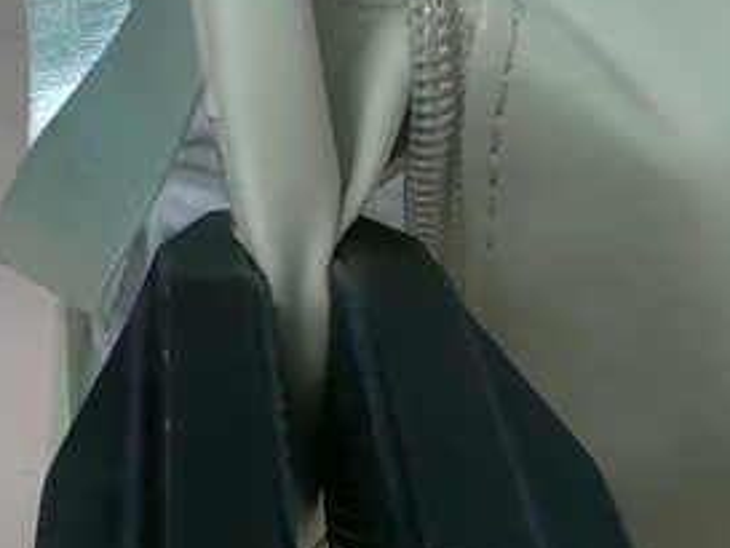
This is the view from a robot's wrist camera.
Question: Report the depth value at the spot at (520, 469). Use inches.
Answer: That's 2.7 inches.

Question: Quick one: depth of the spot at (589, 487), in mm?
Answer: Close to 70 millimeters.

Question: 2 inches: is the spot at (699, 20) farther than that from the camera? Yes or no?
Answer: yes

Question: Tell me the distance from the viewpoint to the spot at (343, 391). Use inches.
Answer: About 3.0 inches.

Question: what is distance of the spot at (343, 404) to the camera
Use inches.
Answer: 3.0 inches from the camera.

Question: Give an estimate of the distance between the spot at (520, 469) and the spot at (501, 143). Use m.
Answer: Approximately 0.037 meters.

